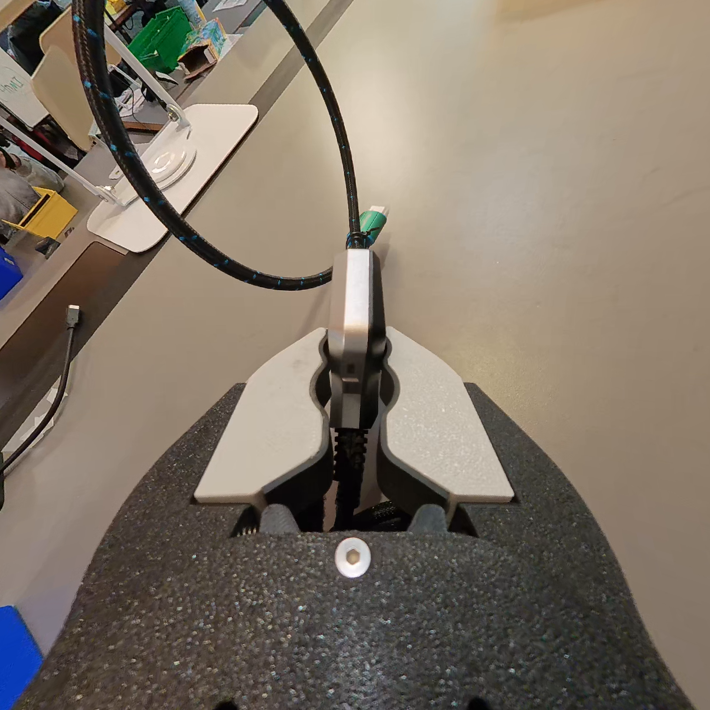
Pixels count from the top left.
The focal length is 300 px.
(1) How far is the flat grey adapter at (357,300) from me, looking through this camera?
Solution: Around 9.5 cm
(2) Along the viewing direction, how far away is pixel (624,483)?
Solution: Around 13.1 cm
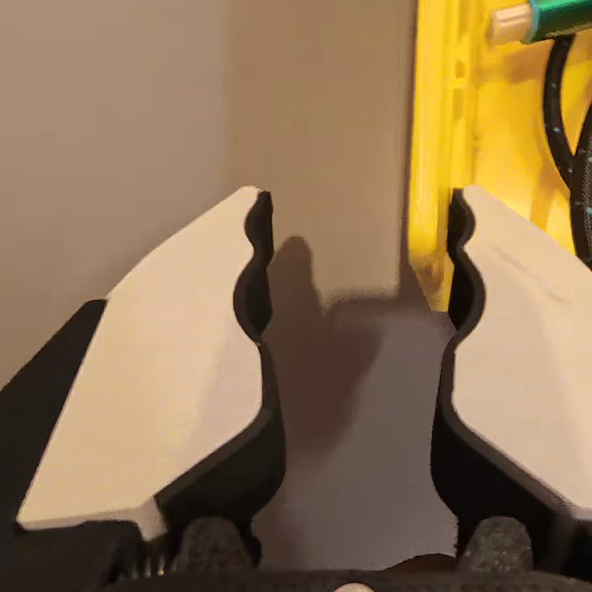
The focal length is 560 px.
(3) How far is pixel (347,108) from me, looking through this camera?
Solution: Around 20.3 cm
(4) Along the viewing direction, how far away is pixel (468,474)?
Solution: Around 7.2 cm
